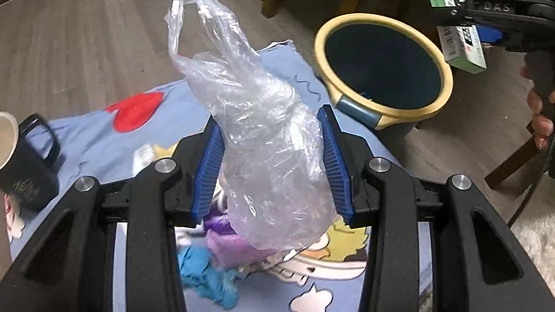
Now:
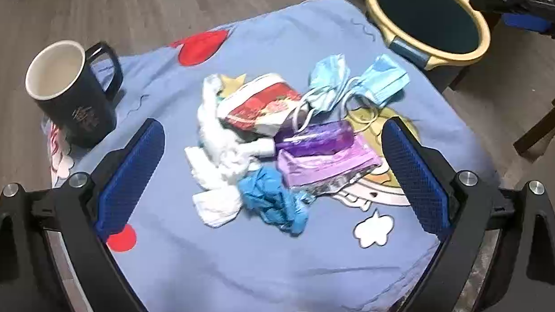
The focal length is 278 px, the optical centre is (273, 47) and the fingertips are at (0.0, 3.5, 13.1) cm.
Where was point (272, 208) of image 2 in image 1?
[201, 285]
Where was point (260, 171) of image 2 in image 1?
[188, 250]
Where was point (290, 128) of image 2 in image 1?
[217, 209]
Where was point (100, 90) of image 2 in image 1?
[38, 159]
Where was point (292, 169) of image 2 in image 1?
[221, 248]
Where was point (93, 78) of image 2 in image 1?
[30, 149]
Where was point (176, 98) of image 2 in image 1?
[113, 166]
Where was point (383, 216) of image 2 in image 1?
[321, 290]
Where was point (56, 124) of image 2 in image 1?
[3, 190]
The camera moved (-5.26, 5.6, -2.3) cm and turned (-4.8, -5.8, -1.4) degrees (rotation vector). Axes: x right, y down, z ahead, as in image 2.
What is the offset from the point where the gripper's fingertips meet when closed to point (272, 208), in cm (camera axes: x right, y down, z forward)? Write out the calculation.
Match in image 1: (201, 285)
Lens distortion: too large to triangulate
Estimated depth ≈ 23.3 cm
Right of the camera ≈ -0.1 cm
Down from the camera ≈ 15.4 cm
From the fingertips = (right, down, depth) - fingertips = (-0.1, 15.4, 23.3) - (0.0, 3.5, 13.1) = (-0.1, 11.9, 10.2) cm
Between the fingers? no
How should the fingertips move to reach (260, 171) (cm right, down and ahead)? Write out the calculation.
Match in image 1: (188, 250)
Lens distortion: too large to triangulate
Estimated depth ≈ 24.8 cm
Right of the camera ≈ -1.2 cm
Down from the camera ≈ 12.0 cm
From the fingertips = (right, down, depth) - fingertips = (-1.2, 12.0, 24.8) - (0.0, 3.5, 13.1) = (-1.2, 8.5, 11.7) cm
Between the fingers? no
